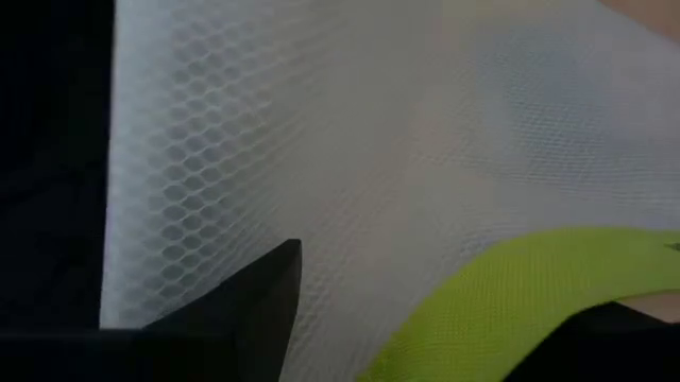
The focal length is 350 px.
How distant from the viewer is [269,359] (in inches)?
2.93

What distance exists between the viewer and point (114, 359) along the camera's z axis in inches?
1.39

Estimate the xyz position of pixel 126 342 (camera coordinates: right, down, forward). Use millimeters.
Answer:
(-22, 15, 34)

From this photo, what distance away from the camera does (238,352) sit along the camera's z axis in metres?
0.058

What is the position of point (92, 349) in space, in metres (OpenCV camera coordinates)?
(-0.026, 0.016, 0.035)

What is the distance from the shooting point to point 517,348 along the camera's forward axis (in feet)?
0.240

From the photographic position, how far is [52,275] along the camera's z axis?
0.159 m

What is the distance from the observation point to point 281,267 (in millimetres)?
83

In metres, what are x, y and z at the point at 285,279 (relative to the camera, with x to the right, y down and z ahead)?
(-0.014, 0.021, 0.083)

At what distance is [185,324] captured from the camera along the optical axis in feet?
0.186

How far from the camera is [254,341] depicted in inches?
2.57

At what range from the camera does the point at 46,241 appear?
16.4cm
